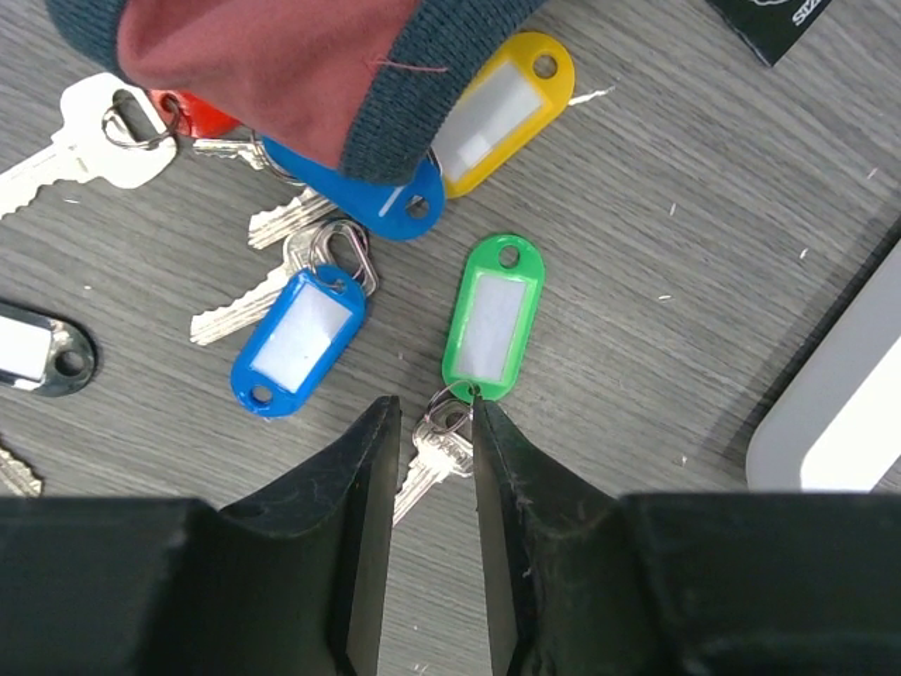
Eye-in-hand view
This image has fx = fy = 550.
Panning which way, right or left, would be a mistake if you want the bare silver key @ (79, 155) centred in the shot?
Right.

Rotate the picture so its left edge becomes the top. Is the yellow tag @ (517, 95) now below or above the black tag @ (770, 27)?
Above.

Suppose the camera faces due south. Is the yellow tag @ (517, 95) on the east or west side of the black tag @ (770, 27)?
East.

